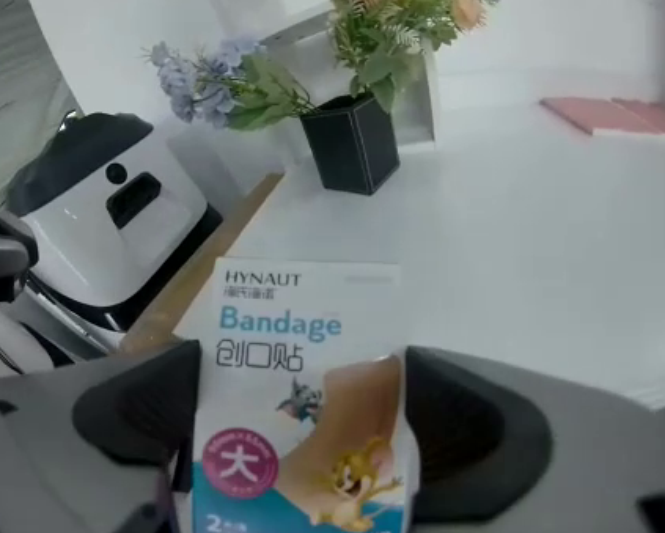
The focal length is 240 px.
Along the viewing direction, how far away is the spot at pixel (357, 246)? Give it in centimeters. 25.7 cm
Pick the nearer of the spot at pixel (423, 178) and the spot at pixel (417, 323). the spot at pixel (417, 323)
What is the Euclidean distance between the spot at pixel (417, 323) and the spot at pixel (357, 246)? Give it in centimeters. 10.6 cm
Can you tell me which is farther away, the spot at pixel (115, 167) or the spot at pixel (484, 156)? the spot at pixel (115, 167)
